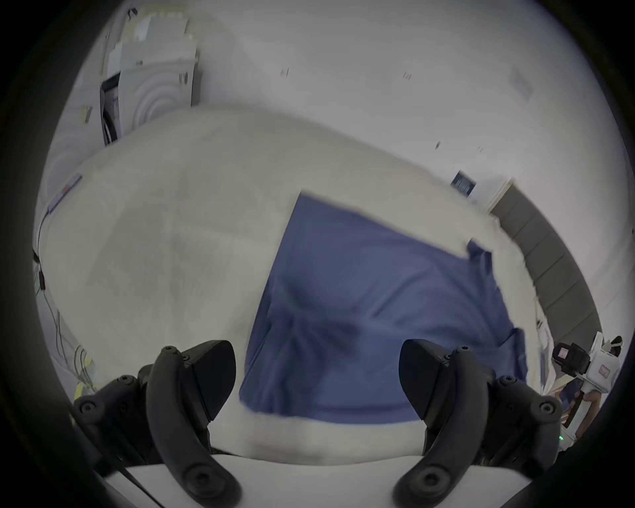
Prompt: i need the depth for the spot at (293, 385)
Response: 164 millimeters.

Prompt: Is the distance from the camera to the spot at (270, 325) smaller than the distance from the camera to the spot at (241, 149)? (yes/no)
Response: Yes.

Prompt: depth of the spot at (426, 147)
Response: 882 millimeters.

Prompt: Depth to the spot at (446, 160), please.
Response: 892 millimeters.

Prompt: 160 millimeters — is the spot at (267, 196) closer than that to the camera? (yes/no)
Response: No.

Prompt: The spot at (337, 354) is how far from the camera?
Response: 199 millimeters.

